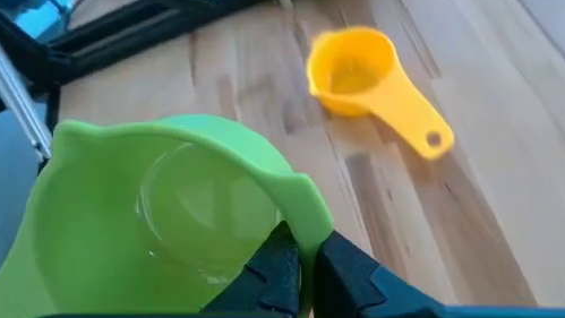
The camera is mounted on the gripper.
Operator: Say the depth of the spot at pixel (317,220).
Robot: Maybe 89 millimetres.
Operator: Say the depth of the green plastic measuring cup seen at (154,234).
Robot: Maybe 134 millimetres.
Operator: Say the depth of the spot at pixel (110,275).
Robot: Maybe 122 millimetres.
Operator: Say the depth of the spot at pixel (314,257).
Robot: Maybe 88 millimetres.
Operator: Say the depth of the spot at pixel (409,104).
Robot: Maybe 277 millimetres.
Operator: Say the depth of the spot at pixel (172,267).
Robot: Maybe 134 millimetres.
